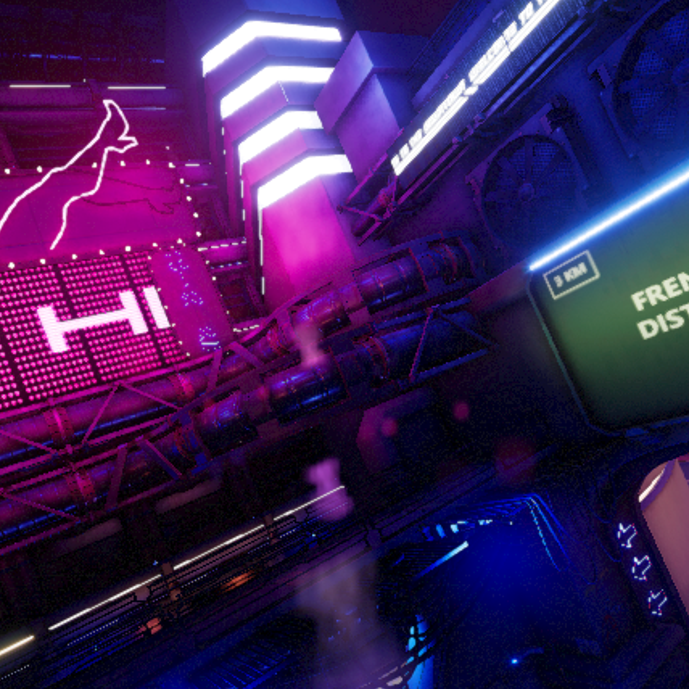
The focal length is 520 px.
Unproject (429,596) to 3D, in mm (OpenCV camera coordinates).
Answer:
(2607, 7879, 15326)

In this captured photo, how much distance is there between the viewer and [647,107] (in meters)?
16.3

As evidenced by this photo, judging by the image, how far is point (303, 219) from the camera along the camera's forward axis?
2570 cm

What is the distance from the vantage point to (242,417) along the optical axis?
50.5 ft

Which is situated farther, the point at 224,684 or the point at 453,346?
the point at 453,346

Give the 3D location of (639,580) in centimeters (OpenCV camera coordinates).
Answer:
(1175, 950, 2021)

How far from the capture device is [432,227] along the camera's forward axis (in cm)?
2414

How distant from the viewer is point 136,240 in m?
24.4

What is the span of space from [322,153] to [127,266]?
1091 cm

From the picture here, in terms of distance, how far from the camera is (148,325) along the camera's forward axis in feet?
76.2

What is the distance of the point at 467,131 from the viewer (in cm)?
1931

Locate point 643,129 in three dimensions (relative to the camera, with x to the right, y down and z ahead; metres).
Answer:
(8.58, -6.06, 16.33)

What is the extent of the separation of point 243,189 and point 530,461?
19196mm

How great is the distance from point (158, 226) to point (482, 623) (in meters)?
22.7

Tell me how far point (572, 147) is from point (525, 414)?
868 cm

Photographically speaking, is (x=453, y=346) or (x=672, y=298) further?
(x=453, y=346)

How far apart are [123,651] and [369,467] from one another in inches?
427

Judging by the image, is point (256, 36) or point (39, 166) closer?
point (39, 166)

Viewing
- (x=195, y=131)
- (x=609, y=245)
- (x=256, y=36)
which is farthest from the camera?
(x=195, y=131)

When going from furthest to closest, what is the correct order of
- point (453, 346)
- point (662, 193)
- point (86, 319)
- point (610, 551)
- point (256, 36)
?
point (256, 36)
point (86, 319)
point (610, 551)
point (453, 346)
point (662, 193)

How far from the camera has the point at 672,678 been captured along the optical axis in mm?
18685

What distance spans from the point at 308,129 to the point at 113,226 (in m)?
10.3

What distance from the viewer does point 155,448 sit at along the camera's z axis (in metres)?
18.0
